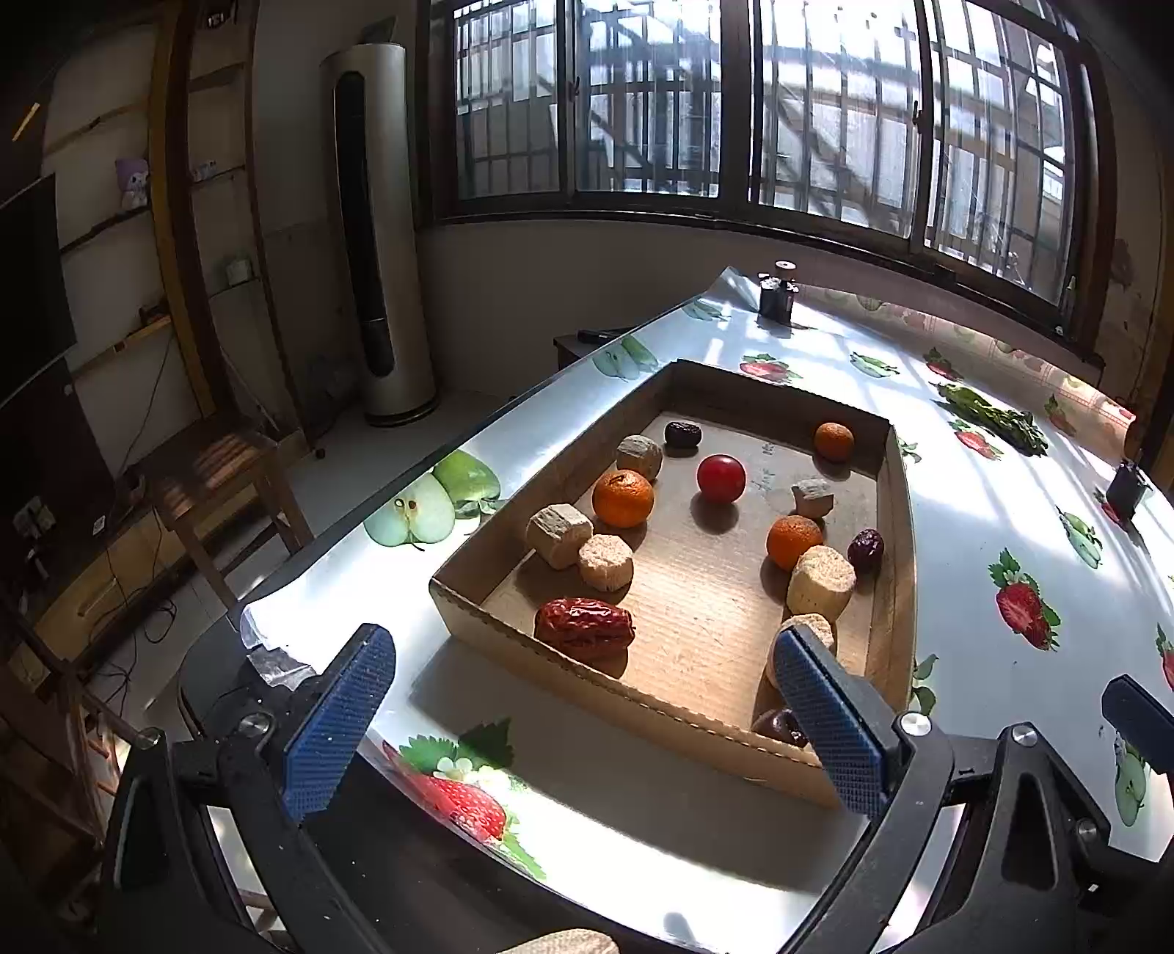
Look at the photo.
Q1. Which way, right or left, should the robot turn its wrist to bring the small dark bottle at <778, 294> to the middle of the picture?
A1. right

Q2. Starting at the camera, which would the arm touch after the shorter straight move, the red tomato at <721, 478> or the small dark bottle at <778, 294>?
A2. the red tomato

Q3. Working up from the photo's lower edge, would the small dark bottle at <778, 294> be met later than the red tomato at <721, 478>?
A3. yes

